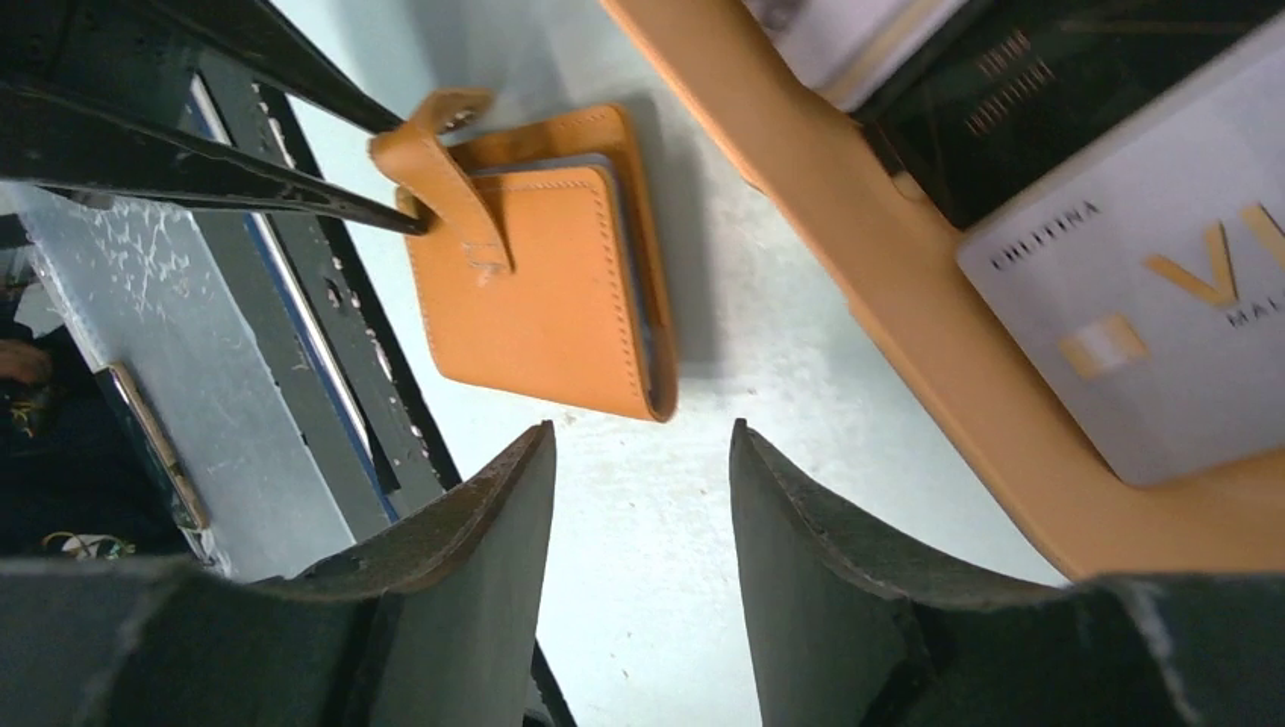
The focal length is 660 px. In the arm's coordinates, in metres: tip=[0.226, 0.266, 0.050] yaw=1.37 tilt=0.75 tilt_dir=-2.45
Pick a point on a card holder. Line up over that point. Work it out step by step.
Card holder: pixel (537, 271)
Where the gripper would land: (728, 373)
Gap right in the image: about -0.049 m
Gap up in the image: about 0.026 m
Image right, in the arm's axes = (cos(yaw), sin(yaw)) = (cos(1.37), sin(1.37)) = (0.199, 0.980)
Image up, in the arm's axes = (-sin(yaw), cos(yaw)) = (-0.980, 0.199)
Move = gap right * image right + gap up * image up = -0.049 * (0.199, 0.980) + 0.026 * (-0.980, 0.199) = (-0.035, -0.043) m
Target = tip + move = (0.226, 0.266) + (-0.035, -0.043) = (0.191, 0.223) m
Length of the move = sqrt((-0.035)^2 + (-0.043)^2) = 0.055 m
Lined up before the move (within 0.02 m)? 0.055 >= 0.02, so no
